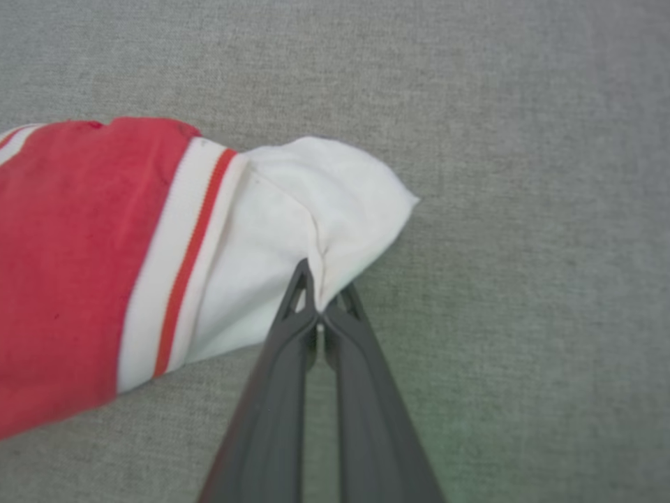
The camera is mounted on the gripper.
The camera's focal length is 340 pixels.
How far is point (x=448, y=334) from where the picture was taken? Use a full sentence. The z-distance from the camera to point (x=448, y=334) is 11.4 cm.
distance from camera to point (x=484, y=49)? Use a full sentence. From the lens, point (x=484, y=49) is about 14.0 cm away.
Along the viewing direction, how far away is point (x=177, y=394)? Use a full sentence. The distance from the camera to point (x=177, y=394) comes out to 11.1 cm.
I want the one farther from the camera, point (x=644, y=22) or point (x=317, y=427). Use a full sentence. Given point (x=644, y=22) and point (x=317, y=427), the farther one from the lens is point (x=644, y=22).
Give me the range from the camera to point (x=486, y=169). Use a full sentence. The range from the camera to point (x=486, y=169) is 12.6 cm.
